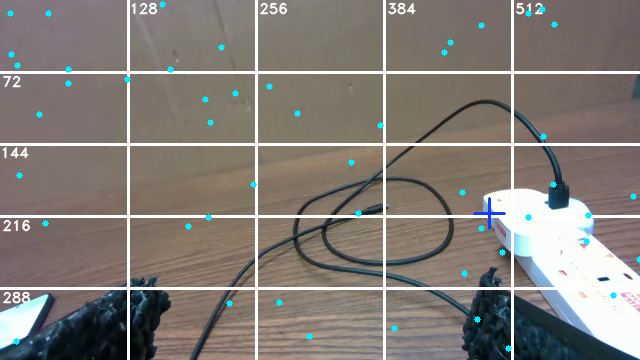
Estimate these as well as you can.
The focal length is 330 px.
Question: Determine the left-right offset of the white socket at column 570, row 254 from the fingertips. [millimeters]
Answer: 210 to the right

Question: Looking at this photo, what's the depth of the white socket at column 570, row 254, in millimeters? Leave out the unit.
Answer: 267

